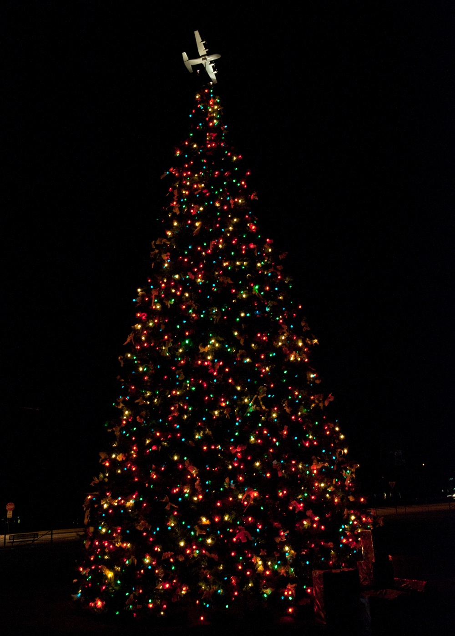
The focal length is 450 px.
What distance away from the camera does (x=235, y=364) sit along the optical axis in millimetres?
5453

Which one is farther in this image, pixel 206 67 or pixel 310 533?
pixel 206 67

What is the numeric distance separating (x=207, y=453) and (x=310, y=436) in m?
1.26

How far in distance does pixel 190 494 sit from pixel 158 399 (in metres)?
1.17

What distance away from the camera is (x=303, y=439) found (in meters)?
5.36

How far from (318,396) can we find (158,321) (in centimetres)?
225

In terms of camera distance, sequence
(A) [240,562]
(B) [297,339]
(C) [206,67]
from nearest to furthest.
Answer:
(A) [240,562] → (B) [297,339] → (C) [206,67]

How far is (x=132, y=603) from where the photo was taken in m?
4.90

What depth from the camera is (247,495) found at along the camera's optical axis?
16.1 feet

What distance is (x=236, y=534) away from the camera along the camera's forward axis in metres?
4.82

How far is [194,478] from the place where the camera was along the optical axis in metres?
5.04

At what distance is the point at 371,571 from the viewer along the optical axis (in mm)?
4699

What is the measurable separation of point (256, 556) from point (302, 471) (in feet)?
3.38

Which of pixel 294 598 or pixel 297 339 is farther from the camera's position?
pixel 297 339

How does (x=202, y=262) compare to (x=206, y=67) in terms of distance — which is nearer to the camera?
(x=202, y=262)

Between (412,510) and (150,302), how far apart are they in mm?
19093

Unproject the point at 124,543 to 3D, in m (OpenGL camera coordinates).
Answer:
(-1.14, -2.51, -4.97)

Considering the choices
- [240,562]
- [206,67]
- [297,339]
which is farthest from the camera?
[206,67]

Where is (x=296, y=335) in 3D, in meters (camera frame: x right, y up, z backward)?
(0.91, -0.23, -5.85)

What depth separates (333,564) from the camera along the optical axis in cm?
512

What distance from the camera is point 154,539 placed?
4.95 meters

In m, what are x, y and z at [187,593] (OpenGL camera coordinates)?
(-0.44, -3.05, -4.94)

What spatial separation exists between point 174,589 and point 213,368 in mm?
2443
